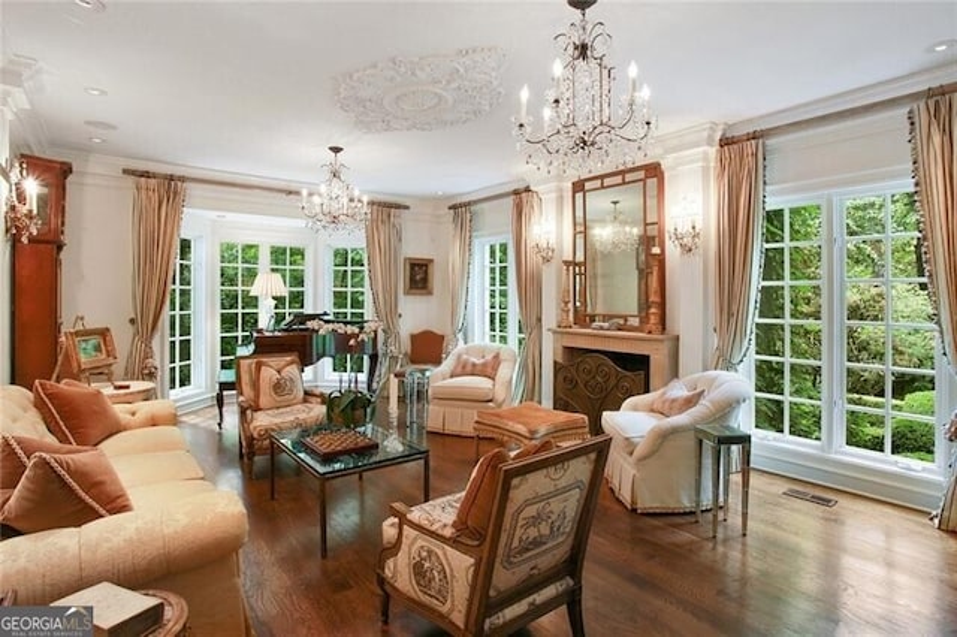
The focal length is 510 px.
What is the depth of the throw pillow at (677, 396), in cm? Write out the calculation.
Edges: (653, 398), (701, 398)
True size: about 36.5 cm
Size in pixels = 701 - 653 = 48 px
Depth = focal length * true size / size in pixels = 510 * 36.5 / 48 = 387.8 cm
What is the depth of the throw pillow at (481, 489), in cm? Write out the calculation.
Edges: (499, 448), (469, 539)
True size: about 33.3 cm
Size in pixels = sqrt((499 - 469)^2 + (539 - 448)^2) = 96 px
Depth = focal length * true size / size in pixels = 510 * 33.3 / 96 = 176.9 cm
